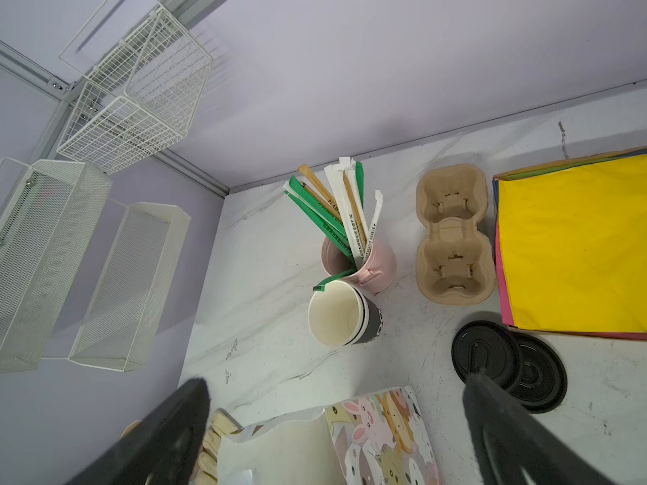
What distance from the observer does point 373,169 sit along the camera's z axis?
59.1cm

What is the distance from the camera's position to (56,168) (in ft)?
1.712

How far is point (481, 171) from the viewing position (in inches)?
16.28

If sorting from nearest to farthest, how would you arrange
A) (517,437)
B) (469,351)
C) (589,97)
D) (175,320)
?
(517,437), (469,351), (589,97), (175,320)

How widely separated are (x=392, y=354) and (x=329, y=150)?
441 millimetres

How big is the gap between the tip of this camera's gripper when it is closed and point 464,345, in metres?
0.355

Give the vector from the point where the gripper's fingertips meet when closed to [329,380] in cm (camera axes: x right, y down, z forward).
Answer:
(0.8, 18.4, 40.1)

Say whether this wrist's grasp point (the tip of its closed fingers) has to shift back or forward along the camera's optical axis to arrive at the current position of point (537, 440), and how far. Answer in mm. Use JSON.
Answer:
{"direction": "back", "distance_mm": 33}

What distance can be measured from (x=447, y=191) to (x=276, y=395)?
48.3cm

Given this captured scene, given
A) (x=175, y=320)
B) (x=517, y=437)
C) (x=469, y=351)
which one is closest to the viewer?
(x=517, y=437)

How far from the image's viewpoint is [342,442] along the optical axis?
0.203m

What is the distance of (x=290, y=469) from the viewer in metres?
0.310

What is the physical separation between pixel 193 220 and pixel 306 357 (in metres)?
0.522

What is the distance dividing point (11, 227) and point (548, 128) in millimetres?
937

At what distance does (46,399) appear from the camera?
0.549 m

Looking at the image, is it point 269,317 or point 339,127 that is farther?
point 269,317

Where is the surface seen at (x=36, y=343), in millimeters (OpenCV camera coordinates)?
(-447, 147, 444)

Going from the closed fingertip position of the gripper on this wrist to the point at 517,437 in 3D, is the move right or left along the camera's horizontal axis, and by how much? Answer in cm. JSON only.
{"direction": "right", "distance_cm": 4.5}

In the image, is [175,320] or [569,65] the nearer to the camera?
[569,65]

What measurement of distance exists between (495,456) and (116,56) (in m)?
0.655

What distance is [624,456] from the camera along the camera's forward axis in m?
0.288

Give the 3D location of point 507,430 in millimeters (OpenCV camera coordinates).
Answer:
(49, 47, 72)

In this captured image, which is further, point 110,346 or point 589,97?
point 110,346

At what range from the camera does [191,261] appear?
0.786 meters

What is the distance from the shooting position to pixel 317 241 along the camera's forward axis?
614 mm

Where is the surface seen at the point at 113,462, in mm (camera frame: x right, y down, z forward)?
(-47, 46, 64)

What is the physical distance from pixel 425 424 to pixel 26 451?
27.96 inches
